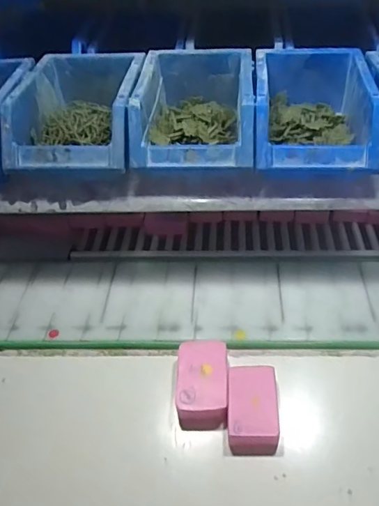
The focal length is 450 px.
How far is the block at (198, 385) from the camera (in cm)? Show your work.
Opposite edges: (201, 340), (201, 430)
True span: about 8.3 cm
Span in pixels = 430 - 340 = 90 px
Depth = focal length * true span / span in pixels = 450 * 8.3 / 90 = 41.5 cm
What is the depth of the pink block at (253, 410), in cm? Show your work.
Opposite edges: (253, 365), (253, 456)
True span: about 8.0 cm
Span in pixels = 456 - 365 = 91 px
Depth = focal length * true span / span in pixels = 450 * 8.0 / 91 = 39.6 cm
